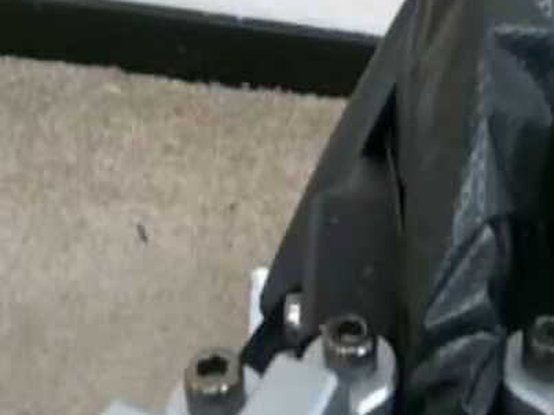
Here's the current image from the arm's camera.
Input: From where this photo was taken, how far away is point (x=499, y=252), in cm? A rough figure will do.
Output: 11 cm.
Input: camera distance: the bag at (x=503, y=101) less than point (x=142, y=116)?
Output: Yes.
Input: For point (x=29, y=337) and point (x=120, y=33), which is farther from the camera?
Output: Point (x=120, y=33).
Input: distance camera point (x=113, y=206)
(Unit: cm) A rough figure will do.
Output: 54 cm.
Input: I need the actual distance from point (x=29, y=337) to the bag at (x=503, y=101), not the on-screen one. (Unit: cm) A rough figure will do.
Output: 43 cm.
Input: From this vantage point, how far off is point (x=256, y=232), in cm? A rough figure will do.
Output: 53 cm.
